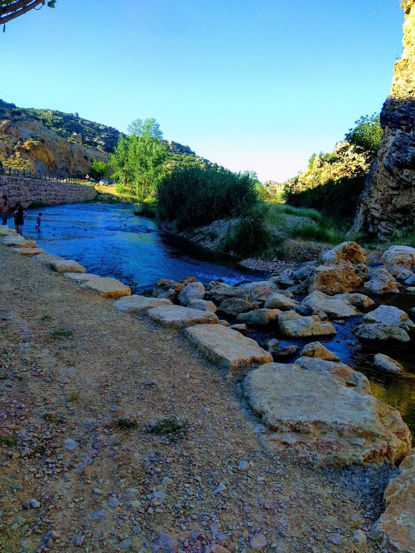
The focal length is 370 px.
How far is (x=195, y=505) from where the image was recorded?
7.64 ft

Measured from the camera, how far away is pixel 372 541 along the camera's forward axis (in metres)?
2.13

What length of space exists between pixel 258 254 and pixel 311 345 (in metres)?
10.2

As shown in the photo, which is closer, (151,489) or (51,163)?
(151,489)

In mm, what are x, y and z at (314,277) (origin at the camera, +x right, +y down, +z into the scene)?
(3106, 31, 10633)

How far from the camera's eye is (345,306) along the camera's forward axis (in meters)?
8.73

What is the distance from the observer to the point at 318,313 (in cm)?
808

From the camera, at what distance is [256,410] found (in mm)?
3363

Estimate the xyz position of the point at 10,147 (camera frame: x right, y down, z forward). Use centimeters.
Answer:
(-2636, -1718, 4894)

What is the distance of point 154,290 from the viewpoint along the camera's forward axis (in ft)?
30.8

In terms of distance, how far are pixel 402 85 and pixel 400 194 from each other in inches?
210

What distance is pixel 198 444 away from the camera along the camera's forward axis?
290 cm

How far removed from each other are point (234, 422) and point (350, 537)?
128 cm

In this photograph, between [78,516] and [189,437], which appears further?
[189,437]

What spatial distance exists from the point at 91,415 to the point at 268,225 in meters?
15.0

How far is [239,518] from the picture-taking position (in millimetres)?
2250

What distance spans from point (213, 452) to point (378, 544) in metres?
1.20

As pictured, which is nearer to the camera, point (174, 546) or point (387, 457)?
point (174, 546)

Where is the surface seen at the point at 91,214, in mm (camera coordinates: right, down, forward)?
(-8533, -4578, 27031)

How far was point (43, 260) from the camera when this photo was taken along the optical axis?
848 centimetres

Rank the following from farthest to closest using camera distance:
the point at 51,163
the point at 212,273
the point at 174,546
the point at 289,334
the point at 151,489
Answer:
the point at 51,163, the point at 212,273, the point at 289,334, the point at 151,489, the point at 174,546

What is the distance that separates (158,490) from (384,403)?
2.41 m

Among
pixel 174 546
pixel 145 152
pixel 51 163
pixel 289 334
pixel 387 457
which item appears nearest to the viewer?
pixel 174 546
